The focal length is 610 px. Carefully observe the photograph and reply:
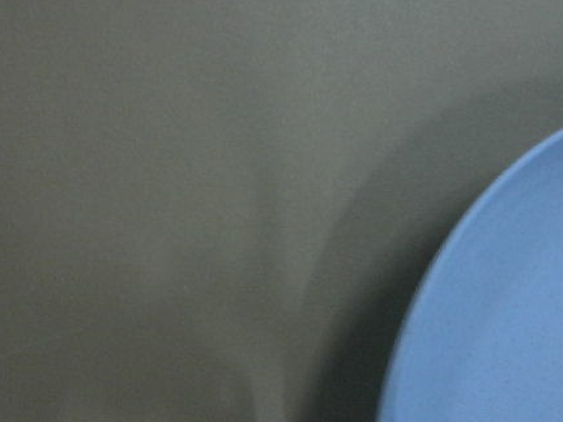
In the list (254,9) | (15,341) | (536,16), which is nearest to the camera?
(15,341)

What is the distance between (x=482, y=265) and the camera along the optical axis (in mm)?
184

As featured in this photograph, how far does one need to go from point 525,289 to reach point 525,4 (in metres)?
0.098

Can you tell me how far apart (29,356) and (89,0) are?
0.303ft

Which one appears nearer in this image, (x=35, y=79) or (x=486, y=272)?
(x=35, y=79)

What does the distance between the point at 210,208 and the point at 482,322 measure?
9.1 centimetres

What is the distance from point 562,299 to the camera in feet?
0.644

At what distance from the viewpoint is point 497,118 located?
0.196 meters

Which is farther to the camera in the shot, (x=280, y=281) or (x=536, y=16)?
(x=536, y=16)

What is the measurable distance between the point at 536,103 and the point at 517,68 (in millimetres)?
14

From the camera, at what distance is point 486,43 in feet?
0.647

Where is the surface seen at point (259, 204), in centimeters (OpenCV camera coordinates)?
(-0.6, -0.2, 17.3)

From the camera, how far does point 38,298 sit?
6.17 inches

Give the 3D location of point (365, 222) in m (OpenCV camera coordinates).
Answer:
(0.025, 0.004, 0.181)

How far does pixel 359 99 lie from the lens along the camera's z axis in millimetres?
184

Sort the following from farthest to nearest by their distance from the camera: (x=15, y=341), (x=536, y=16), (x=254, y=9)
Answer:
(x=536, y=16) → (x=254, y=9) → (x=15, y=341)

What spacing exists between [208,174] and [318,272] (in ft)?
0.138

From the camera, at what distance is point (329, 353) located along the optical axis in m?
0.176

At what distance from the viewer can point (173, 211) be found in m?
0.167

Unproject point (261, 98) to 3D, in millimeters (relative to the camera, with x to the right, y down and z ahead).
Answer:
(-6, -32, 175)

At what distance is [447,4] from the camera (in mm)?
194

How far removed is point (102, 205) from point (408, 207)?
88mm

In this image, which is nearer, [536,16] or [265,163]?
[265,163]
